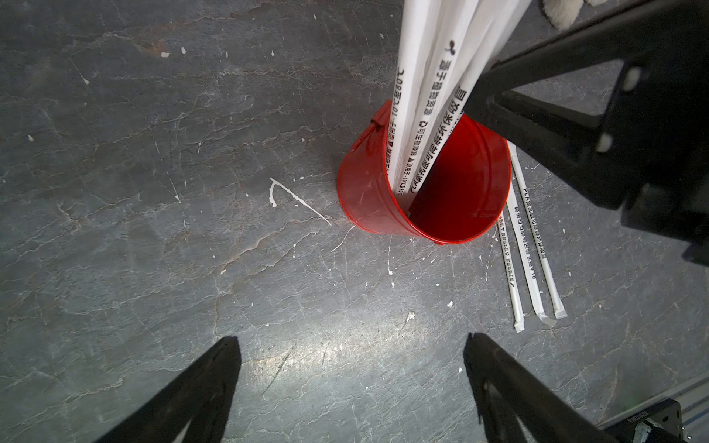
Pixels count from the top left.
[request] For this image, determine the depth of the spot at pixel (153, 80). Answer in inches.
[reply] 8.0 inches
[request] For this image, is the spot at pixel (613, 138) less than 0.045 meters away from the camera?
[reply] Nope
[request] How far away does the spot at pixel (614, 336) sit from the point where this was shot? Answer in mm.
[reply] 370 millimeters
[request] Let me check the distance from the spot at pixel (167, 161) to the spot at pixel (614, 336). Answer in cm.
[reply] 60.6 centimeters
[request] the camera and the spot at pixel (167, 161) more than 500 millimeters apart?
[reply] Nope
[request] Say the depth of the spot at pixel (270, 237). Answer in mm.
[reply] 227 millimeters
